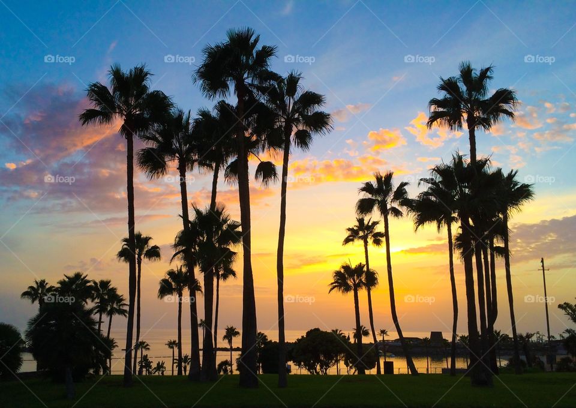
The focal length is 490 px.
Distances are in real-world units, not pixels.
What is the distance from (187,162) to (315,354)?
33.9 m

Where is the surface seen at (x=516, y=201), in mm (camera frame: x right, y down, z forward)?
(16473, -151, 35031)

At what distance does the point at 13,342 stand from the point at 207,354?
1185 centimetres

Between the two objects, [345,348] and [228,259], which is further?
[345,348]

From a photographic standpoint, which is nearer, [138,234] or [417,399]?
[417,399]

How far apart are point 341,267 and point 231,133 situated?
2739 centimetres

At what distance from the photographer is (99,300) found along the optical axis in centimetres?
5441

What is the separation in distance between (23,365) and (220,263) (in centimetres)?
1516

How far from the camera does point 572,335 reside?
4662cm

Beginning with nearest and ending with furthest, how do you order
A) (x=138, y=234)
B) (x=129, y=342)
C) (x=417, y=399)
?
(x=417, y=399) → (x=129, y=342) → (x=138, y=234)

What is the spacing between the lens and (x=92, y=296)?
53.0 m

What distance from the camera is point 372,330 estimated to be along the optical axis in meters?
44.9

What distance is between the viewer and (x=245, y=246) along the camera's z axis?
2484cm

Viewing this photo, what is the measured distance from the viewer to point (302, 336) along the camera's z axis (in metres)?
62.1

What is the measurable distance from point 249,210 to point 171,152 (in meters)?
9.27

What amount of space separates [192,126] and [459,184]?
16.9m

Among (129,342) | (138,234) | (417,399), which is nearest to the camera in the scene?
(417,399)

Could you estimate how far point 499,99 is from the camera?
29.6 m

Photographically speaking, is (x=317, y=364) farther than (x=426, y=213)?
Yes

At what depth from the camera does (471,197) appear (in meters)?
25.5

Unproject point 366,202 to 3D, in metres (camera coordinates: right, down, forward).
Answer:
(6.86, -0.13, 42.62)

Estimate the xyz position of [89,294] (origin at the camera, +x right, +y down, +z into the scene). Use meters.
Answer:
(-21.04, 9.55, 51.50)

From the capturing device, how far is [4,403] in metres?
20.6
